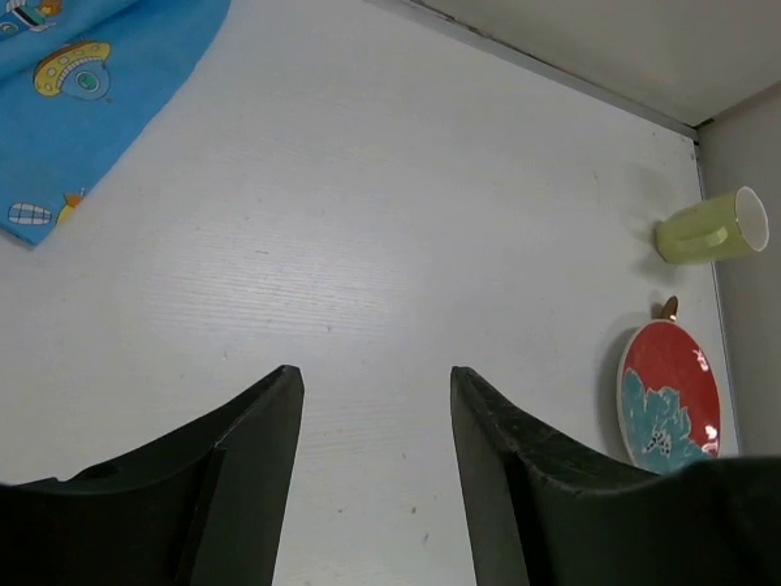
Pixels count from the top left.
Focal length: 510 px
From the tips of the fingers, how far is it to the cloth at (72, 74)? roughly 13.7 in
